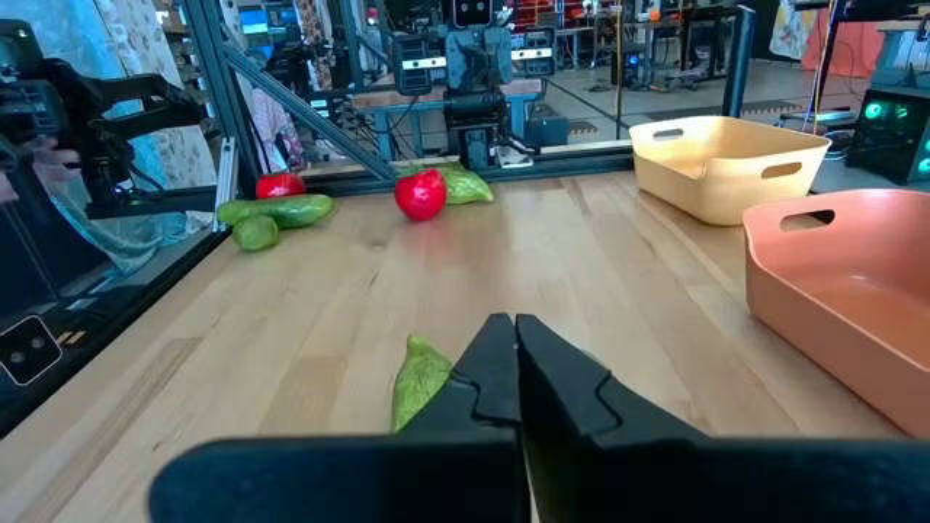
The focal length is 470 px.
The real-world width of the red tomato located at (417, 189) is close to 6.4 centimetres.
From the yellow basket located at (721, 164) to the red tomato located at (417, 189) it is 34.2 centimetres.
The distance from the camera to the yellow basket is 47.3 centimetres.
